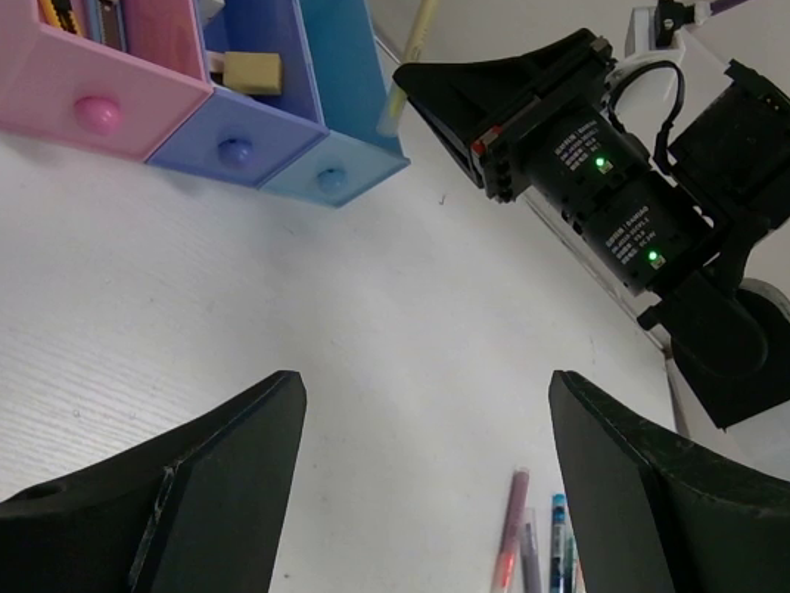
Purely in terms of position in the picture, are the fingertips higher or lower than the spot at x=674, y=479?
higher
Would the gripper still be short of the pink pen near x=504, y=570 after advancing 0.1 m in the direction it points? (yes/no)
no
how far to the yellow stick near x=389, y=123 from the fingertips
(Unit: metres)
~0.295 m
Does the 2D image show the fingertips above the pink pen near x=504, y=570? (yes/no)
yes
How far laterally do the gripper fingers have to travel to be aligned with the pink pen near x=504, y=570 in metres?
right by 0.050 m
